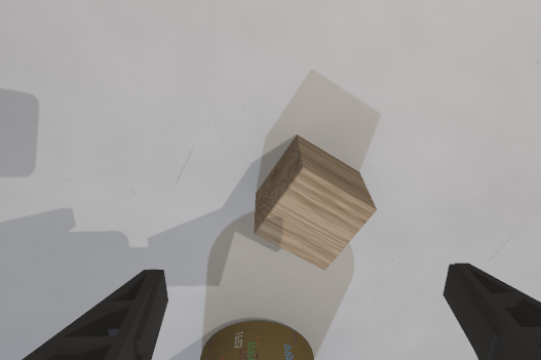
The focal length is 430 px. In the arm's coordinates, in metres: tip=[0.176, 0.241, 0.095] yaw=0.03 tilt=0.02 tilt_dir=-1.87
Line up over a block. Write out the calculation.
Block: at (311, 204)
Where the gripper would land: (286, 129)
Gap right in the picture ≈ 0.008 m
Gap up in the picture ≈ -0.020 m
Picture right, in the arm's axes = (cos(yaw), sin(yaw)) = (cos(0.03), sin(0.03)) = (1.000, 0.030)
Picture up, in the arm's axes = (-sin(yaw), cos(yaw)) = (-0.030, 1.000)
Move = gap right × picture right + gap up × picture up = 0.008 × (1.000, 0.030) + (-0.020) × (-0.030, 1.000) = (0.009, -0.020) m
New position = tip + move = (0.176, 0.241) + (0.009, -0.020) = (0.185, 0.221) m
Distance to move = √(0.009² + (-0.020)²) = 0.022 m
Already lined up (within 0.02 m)? 0.022 ≥ 0.02, so no
